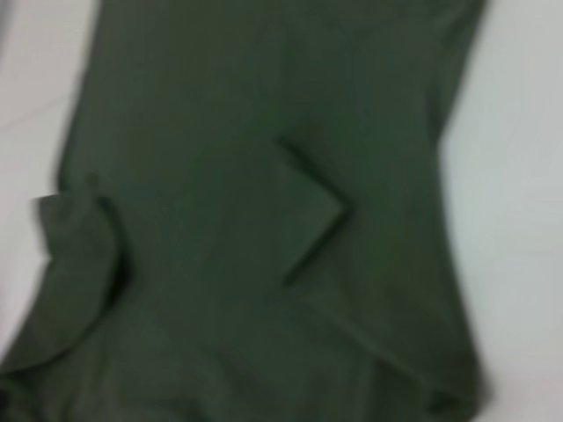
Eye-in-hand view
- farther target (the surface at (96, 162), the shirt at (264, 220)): The surface at (96, 162)
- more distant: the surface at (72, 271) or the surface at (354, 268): The surface at (72, 271)
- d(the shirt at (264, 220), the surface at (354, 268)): 9 cm
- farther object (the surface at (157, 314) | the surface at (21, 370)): The surface at (21, 370)
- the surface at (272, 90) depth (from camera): 44 cm
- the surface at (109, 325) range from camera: 49 cm
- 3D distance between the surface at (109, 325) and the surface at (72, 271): 10 cm
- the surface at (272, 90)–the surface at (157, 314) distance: 21 cm
